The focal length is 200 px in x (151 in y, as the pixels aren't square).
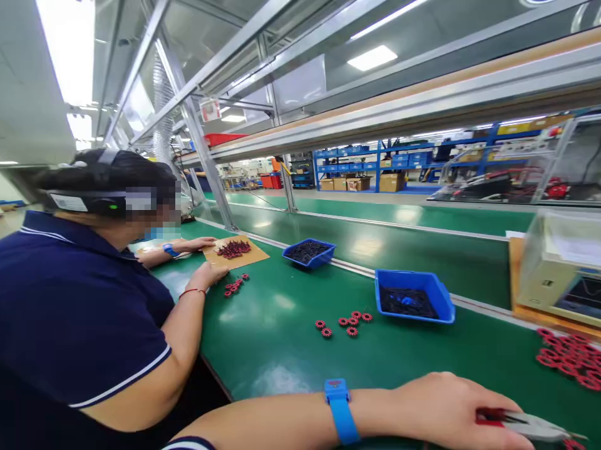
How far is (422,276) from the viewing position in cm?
41.5

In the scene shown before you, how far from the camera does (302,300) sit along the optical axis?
43.6cm

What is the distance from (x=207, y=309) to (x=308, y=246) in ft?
1.127

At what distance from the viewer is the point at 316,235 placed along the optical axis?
1.432 meters

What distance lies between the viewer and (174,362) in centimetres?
27.9

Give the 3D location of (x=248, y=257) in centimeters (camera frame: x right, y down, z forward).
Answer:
(-18.3, 15.4, 69.1)

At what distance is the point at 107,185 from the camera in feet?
0.980

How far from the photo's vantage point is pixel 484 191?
5.546 feet

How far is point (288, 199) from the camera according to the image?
1268 mm

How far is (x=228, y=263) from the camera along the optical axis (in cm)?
66.4

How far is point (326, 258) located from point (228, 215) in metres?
0.610

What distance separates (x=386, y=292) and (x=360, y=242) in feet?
3.573

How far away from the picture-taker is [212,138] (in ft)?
2.679

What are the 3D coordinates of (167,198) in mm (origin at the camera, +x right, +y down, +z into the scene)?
(-278, -72, 412)

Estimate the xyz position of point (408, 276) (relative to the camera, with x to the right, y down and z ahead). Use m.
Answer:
(0.233, 0.146, 0.420)
